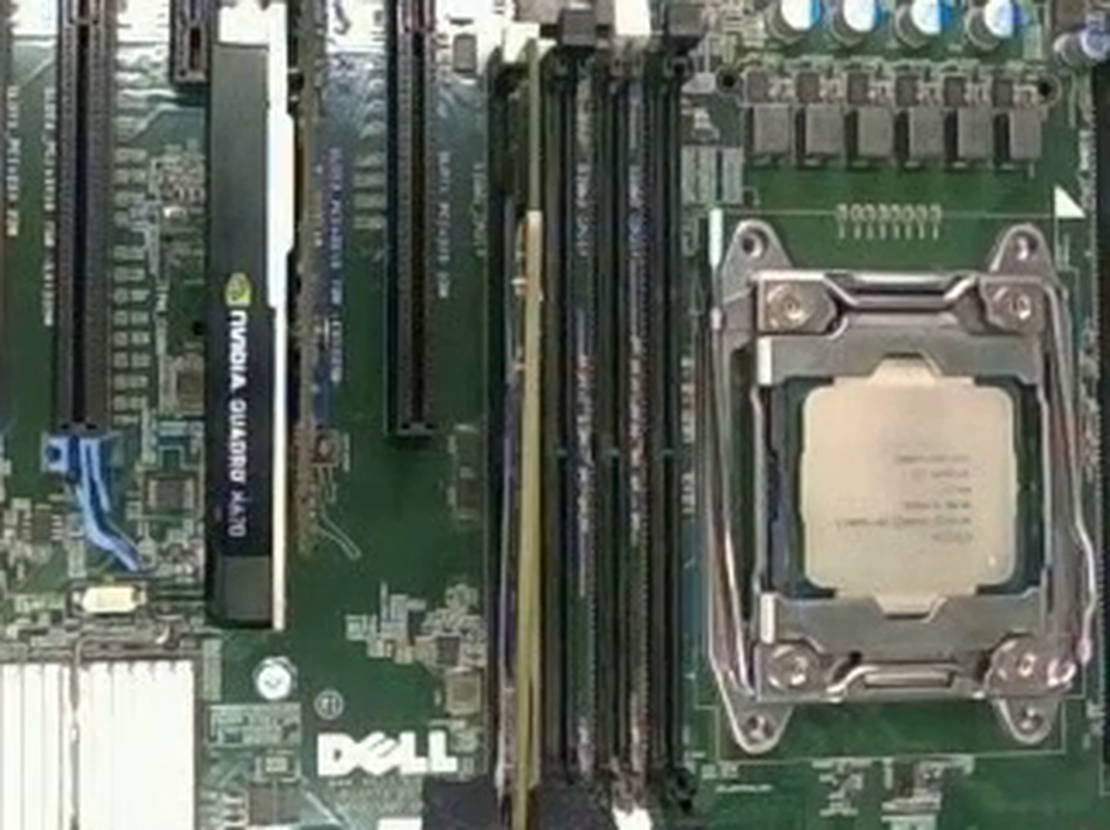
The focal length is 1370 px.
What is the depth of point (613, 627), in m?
0.26
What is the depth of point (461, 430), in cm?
26.4
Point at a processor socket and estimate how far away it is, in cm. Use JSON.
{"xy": [897, 551], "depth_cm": 26.4}
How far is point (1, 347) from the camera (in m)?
0.26
